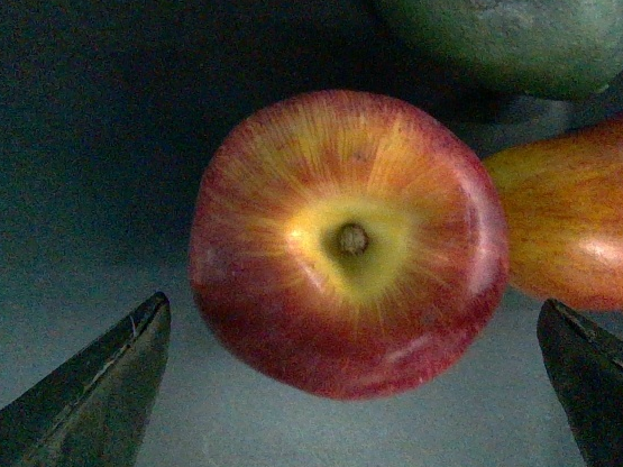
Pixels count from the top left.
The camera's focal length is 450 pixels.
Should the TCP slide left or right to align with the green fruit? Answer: right
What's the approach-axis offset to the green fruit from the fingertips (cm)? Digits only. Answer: 5.7
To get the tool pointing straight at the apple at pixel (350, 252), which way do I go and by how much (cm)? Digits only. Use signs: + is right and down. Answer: -0.1, -1.5
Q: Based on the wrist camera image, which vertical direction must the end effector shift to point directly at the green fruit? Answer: up
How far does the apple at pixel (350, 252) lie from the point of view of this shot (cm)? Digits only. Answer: 9.4
